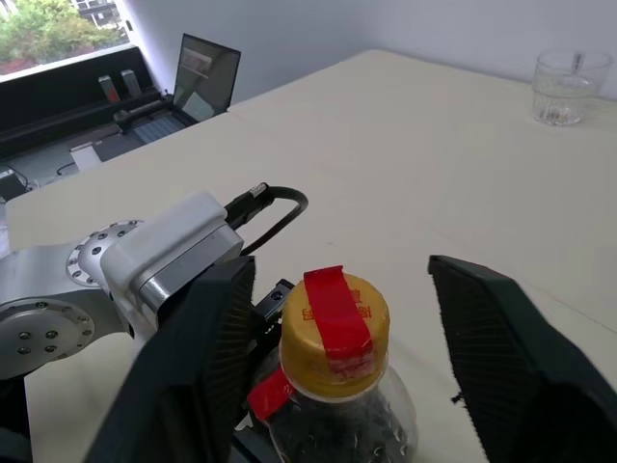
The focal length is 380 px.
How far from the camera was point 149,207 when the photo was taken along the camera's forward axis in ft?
1.650

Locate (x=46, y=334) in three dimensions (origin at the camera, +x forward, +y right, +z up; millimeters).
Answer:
(200, -136, -54)

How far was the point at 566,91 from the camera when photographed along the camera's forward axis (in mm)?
480

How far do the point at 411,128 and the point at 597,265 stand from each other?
1.016 feet

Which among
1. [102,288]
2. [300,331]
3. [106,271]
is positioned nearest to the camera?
[300,331]

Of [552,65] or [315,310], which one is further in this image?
[552,65]

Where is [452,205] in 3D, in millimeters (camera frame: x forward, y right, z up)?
(411, 163, 29)

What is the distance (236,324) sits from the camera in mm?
85

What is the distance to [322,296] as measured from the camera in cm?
10.4

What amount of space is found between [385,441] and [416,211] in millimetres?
315

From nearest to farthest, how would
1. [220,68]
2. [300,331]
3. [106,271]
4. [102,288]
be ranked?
[300,331], [106,271], [102,288], [220,68]

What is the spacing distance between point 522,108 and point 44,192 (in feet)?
2.411

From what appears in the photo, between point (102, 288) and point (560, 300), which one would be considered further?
point (560, 300)

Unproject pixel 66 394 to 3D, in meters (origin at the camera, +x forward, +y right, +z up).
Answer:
(0.304, -0.192, -0.130)

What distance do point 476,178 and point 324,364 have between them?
40.9 centimetres

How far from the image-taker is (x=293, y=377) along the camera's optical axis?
0.110 m

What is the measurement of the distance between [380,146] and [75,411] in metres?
0.455

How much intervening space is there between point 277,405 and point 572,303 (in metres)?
0.280

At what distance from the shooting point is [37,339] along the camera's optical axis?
0.197 meters

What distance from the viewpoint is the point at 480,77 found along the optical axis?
2.140 feet

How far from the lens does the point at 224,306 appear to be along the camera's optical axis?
77 millimetres

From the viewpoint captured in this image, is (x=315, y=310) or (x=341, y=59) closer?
(x=315, y=310)

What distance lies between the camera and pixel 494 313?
0.072 meters
